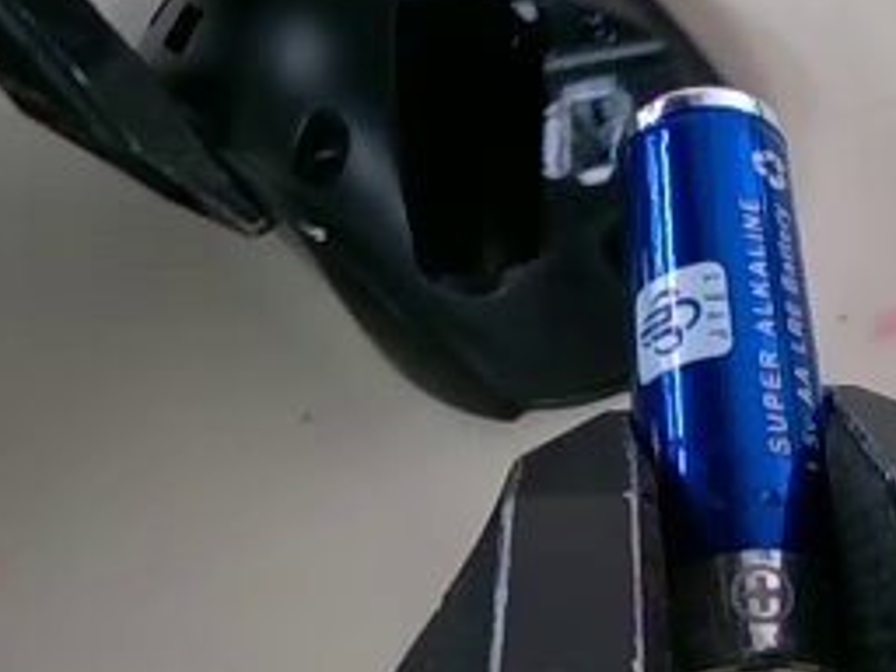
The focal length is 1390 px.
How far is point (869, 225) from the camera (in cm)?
18.0
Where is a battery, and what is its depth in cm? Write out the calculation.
Location: (715, 264)
Endpoints: (634, 415), (820, 404)
Apparent span = sqrt((820 - 634)**2 + (415 - 404)**2) = 186 px
True span ~ 1.3 cm
Depth = focal length * true span / apparent span = 1390 * 1.3 / 186 = 9.7 cm
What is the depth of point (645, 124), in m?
0.114
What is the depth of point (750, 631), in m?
0.084
